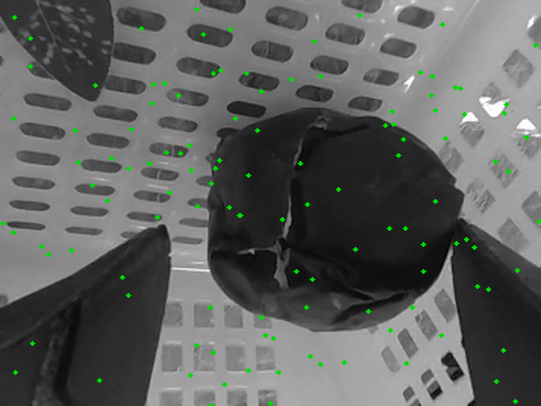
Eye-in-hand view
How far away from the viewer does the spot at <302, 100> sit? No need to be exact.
Roughly 6 inches.
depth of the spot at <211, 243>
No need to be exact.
Roughly 6 inches.
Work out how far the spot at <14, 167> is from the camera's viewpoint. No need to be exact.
Roughly 6 inches.
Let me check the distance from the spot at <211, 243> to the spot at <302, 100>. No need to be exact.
Roughly 2 inches.
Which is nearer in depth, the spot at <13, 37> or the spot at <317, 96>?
The spot at <13, 37>.
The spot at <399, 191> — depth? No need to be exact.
Roughly 5 inches.
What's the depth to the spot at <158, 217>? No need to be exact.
Roughly 7 inches.
